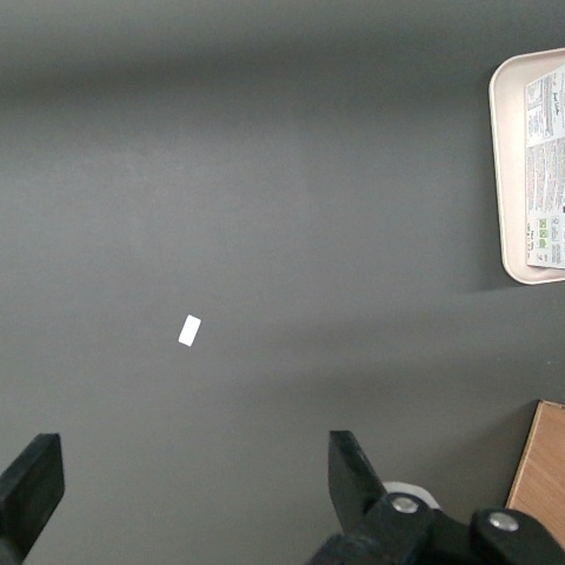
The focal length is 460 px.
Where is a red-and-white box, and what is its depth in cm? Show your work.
Pixel: (560, 99)
Edges: (562, 66), (562, 267)
Size in the image = 267 - 66 = 201 px
Actual size ≈ 21.0 cm
Depth = focal length · actual size / size in the image = 460 · 21.0 / 201 = 48.1 cm
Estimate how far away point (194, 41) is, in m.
0.538
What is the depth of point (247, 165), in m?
0.554
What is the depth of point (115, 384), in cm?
59.3
